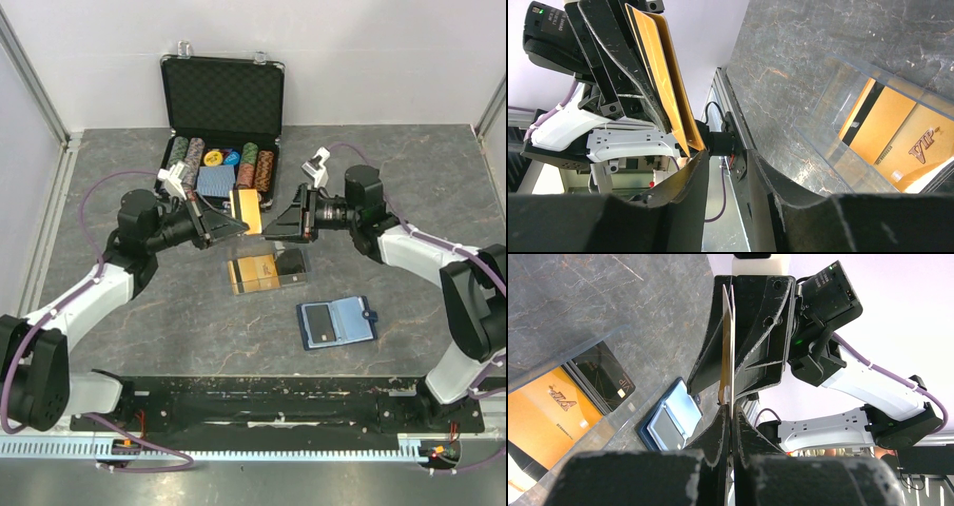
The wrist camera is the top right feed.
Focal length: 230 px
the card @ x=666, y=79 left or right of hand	left
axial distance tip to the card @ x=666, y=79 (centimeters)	1.3
